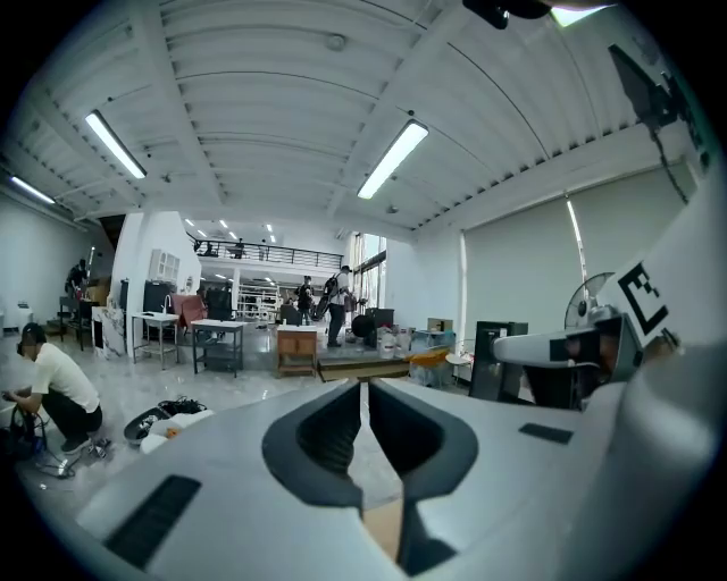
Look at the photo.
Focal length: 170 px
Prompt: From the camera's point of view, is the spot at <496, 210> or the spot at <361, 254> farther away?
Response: The spot at <361, 254>.

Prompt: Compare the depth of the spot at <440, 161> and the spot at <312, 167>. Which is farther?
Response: The spot at <312, 167>.

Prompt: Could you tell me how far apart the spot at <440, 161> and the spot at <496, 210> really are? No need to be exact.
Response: 1.1 meters.

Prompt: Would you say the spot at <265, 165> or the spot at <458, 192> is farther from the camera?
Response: The spot at <458, 192>.

